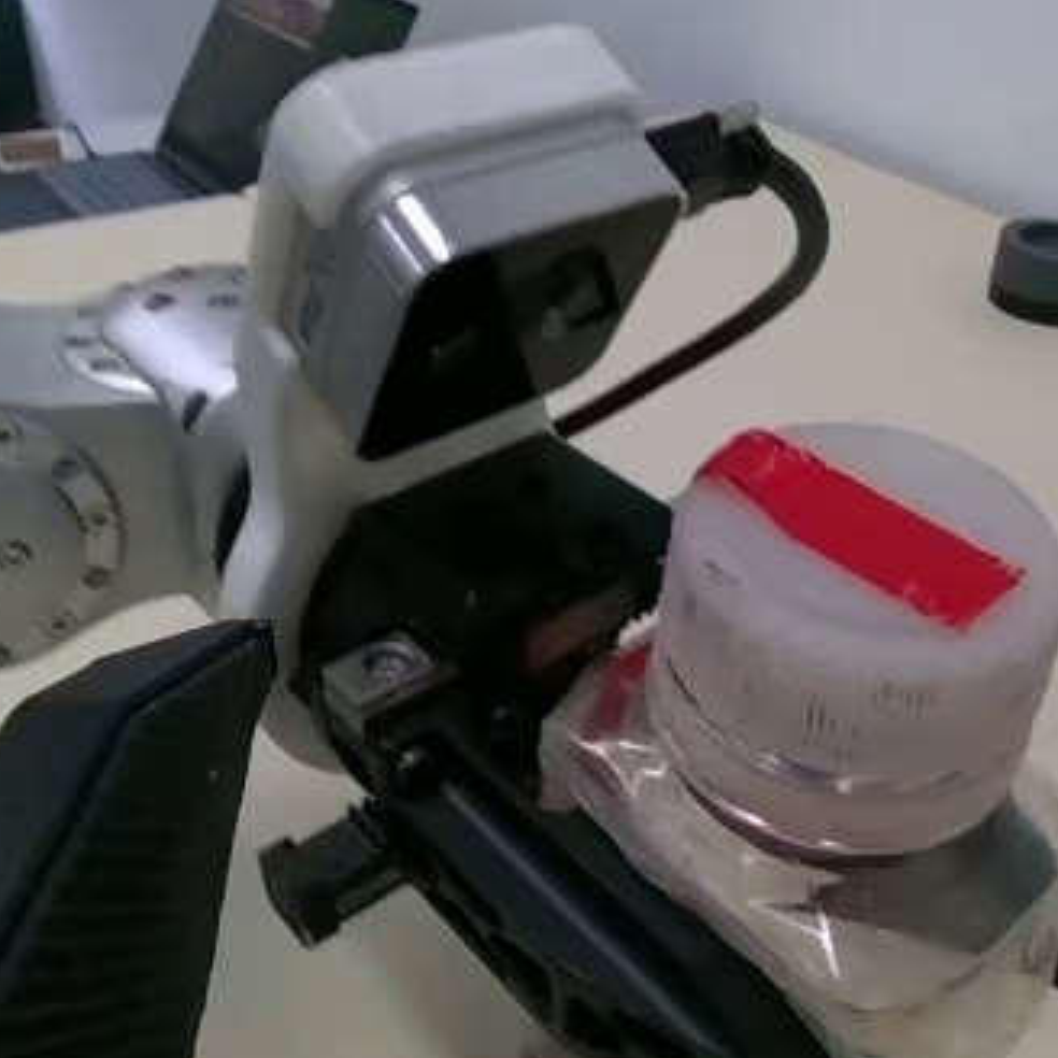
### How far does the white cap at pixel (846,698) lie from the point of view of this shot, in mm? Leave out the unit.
121

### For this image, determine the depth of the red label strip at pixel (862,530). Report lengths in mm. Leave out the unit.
129

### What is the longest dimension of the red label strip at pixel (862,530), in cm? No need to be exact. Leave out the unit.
3

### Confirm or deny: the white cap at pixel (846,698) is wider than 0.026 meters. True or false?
true

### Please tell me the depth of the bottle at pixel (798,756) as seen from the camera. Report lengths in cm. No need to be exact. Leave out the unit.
13

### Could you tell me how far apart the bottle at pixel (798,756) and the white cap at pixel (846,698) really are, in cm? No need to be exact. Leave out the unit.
1

